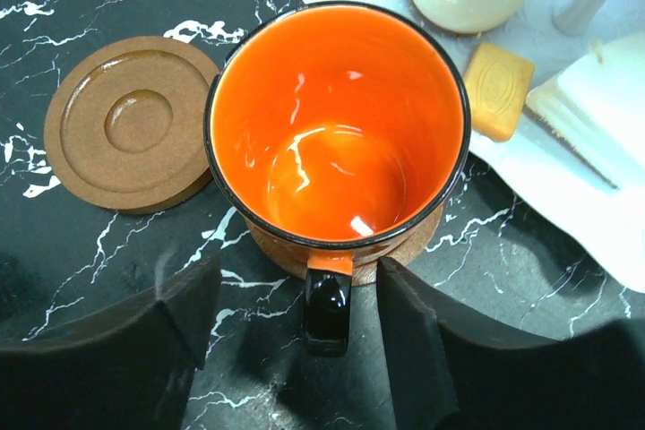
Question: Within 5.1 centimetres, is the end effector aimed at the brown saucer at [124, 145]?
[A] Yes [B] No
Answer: [B]

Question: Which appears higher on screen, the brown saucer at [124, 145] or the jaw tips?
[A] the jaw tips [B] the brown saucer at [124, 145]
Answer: [B]

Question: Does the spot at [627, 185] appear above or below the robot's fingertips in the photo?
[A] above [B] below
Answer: [A]

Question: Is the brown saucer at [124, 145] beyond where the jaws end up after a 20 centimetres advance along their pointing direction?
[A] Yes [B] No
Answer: [B]

